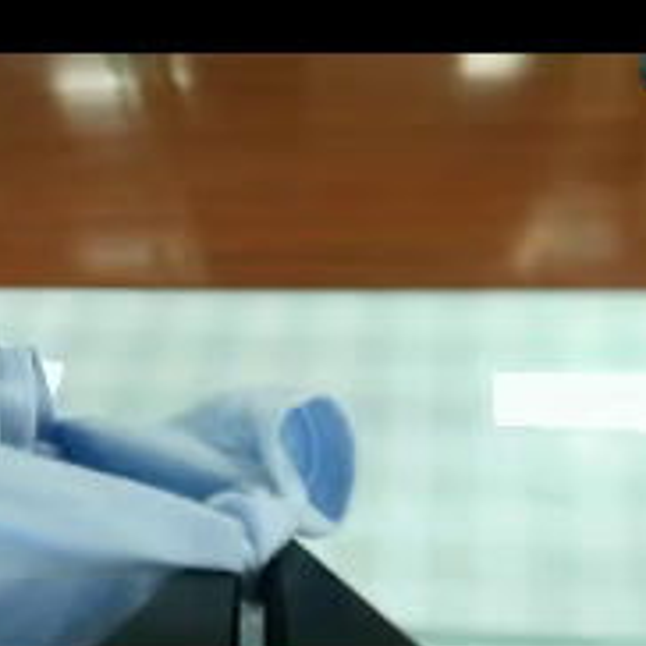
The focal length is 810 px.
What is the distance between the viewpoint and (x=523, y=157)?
34.68 inches

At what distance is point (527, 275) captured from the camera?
30.23 inches

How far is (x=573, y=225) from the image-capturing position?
2.647 feet

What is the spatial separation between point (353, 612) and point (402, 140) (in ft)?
2.668

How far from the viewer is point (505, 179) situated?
85.9cm

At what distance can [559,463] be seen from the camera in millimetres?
638

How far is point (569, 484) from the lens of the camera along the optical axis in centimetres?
62.6

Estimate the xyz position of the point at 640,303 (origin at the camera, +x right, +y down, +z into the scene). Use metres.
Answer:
(0.273, -0.015, 0.738)

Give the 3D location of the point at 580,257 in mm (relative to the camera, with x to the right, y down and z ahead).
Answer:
(233, -59, 778)

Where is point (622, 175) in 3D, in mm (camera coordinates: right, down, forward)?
(292, -143, 850)

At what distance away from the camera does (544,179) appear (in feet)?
2.803

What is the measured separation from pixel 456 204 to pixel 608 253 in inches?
5.97

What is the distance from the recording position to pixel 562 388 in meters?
0.684

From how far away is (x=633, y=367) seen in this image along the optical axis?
27.37 inches
